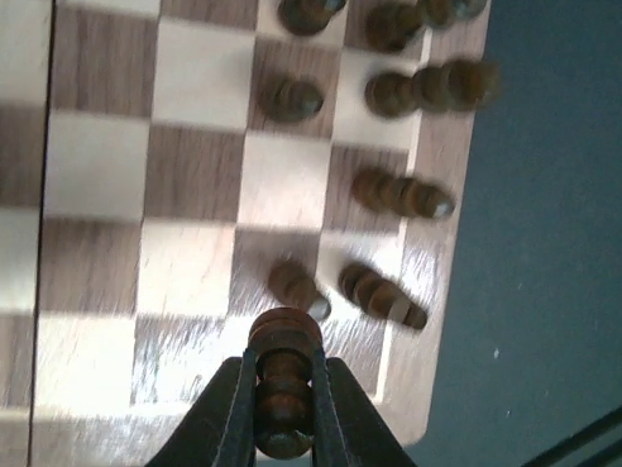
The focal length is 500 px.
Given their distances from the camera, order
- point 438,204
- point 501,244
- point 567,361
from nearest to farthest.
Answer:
point 438,204 < point 501,244 < point 567,361

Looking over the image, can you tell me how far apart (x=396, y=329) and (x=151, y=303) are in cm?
9.0

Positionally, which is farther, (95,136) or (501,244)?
(501,244)

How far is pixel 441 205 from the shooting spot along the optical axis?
0.14 metres

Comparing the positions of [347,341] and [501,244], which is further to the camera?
[501,244]

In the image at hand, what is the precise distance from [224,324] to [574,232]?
173 millimetres

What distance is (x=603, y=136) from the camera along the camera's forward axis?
0.24m

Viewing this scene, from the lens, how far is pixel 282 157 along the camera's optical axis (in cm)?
16.2

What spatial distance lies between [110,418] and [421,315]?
0.10 metres

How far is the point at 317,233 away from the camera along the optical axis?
0.563 feet

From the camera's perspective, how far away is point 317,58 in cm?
16.1

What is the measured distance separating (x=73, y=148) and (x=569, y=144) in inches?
8.19

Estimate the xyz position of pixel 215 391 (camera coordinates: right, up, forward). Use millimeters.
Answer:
(-14, -24, 75)

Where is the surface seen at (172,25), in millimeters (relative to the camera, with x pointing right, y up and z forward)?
(-41, 62, 144)

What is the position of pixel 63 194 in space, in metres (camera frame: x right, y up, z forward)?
(-0.073, 0.012, 0.142)

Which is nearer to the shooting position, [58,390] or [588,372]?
[58,390]

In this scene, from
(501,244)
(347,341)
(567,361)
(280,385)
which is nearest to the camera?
(280,385)

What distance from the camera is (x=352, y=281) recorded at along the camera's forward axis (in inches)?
6.78

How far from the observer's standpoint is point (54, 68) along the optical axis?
0.14 metres

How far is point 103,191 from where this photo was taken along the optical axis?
0.478 feet

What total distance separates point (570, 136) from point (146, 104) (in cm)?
18.8

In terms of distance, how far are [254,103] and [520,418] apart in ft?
0.66

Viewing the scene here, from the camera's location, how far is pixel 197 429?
0.06 m
